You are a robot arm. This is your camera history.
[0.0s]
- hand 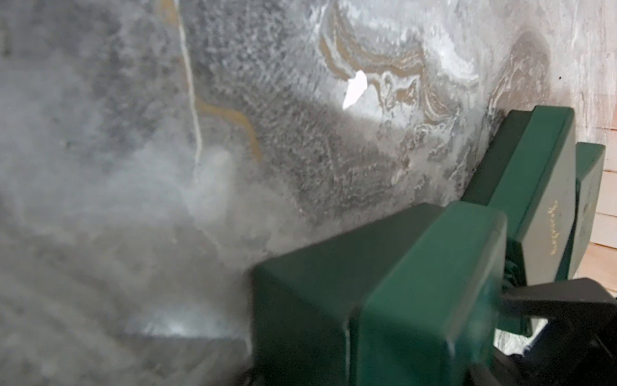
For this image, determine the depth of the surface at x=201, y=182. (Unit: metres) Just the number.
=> 0.083
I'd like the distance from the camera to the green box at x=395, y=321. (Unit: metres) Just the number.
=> 0.074
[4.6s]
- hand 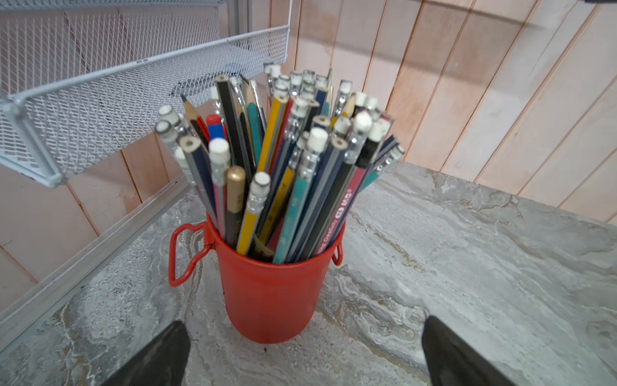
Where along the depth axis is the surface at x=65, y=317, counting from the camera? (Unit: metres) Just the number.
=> 0.195
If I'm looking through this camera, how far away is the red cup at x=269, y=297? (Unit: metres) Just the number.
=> 0.153
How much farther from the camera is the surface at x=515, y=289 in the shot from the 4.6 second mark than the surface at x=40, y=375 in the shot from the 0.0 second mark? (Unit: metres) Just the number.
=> 0.208
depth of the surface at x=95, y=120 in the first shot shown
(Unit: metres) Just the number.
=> 0.068
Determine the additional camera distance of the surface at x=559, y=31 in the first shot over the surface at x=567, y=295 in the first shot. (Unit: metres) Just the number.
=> 0.092
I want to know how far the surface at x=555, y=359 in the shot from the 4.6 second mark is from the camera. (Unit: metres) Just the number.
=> 0.230
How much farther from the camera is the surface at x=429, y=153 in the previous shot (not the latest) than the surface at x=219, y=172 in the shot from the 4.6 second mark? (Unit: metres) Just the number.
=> 0.054
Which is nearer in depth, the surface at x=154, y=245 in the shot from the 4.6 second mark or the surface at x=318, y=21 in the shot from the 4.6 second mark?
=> surface at x=154, y=245 in the shot from the 4.6 second mark
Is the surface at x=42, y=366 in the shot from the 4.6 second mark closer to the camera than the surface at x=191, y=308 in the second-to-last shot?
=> No
